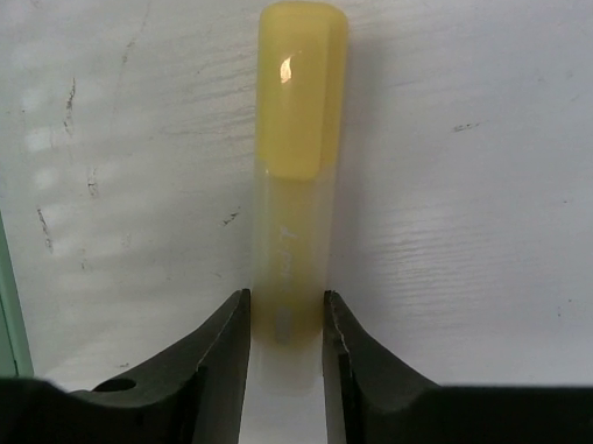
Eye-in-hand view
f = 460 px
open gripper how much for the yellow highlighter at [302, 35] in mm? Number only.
22
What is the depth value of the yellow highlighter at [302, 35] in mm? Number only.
114
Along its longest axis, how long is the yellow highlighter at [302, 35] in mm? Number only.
118
